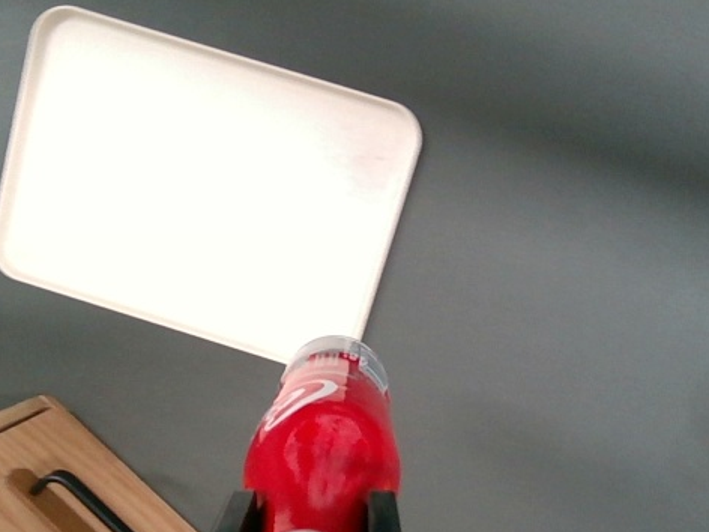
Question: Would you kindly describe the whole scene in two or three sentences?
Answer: A gripper with dark fingers holds a red bottle-shaped container with white lettering above a plain grey surface. A brightly lit, pale rectangular tray with rounded corners lies at the upper left and looks empty. In the lower left corner is part of a light wooden piece with a black handle.

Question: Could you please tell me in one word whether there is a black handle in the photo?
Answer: Yes

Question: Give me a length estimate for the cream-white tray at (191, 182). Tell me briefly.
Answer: About 39 centimeters.

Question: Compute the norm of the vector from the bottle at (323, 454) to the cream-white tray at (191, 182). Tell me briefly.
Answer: About 46 centimeters apart.

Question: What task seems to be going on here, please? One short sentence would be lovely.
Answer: The gripper seems to be moving a held item, perhaps to or from the tray.

